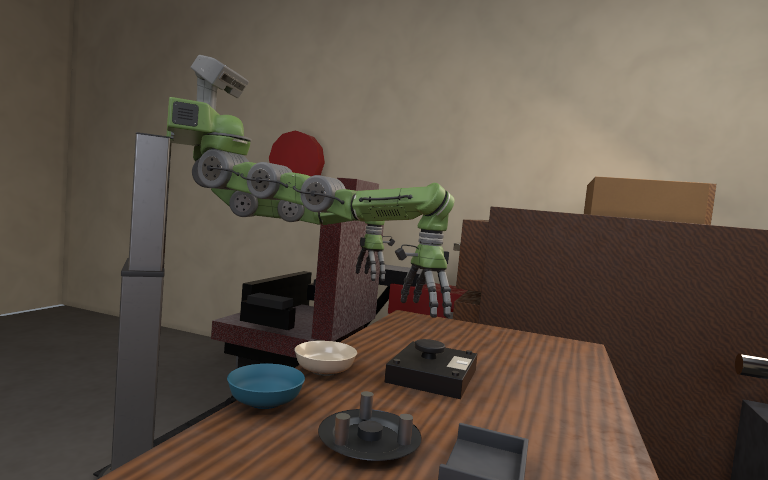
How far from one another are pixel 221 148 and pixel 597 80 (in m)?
2.55

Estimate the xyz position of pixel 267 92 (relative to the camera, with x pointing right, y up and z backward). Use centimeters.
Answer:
(-93.5, 118.3, -377.7)

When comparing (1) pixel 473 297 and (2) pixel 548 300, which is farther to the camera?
(1) pixel 473 297

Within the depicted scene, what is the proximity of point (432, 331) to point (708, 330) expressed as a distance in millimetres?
1118

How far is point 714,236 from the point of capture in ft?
5.93

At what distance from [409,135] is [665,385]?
2.22 m

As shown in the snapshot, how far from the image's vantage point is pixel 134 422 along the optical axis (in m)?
1.40

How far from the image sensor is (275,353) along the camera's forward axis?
2.40 metres

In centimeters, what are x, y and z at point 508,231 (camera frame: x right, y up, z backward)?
(54.7, 3.7, -206.7)

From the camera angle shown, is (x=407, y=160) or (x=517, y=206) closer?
(x=517, y=206)

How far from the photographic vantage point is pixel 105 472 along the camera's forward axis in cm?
163.4

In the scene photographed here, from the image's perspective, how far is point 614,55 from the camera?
2.93 meters

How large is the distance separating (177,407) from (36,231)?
2.81 meters

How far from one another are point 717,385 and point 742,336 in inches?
8.34

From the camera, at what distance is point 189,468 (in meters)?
0.69

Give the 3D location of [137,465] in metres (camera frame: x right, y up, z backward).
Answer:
(-0.359, -0.329, -0.686)

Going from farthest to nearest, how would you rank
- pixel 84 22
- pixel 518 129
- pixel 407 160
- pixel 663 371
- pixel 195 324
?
pixel 84 22
pixel 195 324
pixel 407 160
pixel 518 129
pixel 663 371

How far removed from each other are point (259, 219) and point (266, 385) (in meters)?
3.00

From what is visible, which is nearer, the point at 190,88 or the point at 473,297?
the point at 473,297

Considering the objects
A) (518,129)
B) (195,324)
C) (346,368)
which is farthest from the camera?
(195,324)

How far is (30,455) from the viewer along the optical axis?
211.6cm

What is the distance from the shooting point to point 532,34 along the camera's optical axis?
308.5cm

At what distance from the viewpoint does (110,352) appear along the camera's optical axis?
3.48 m
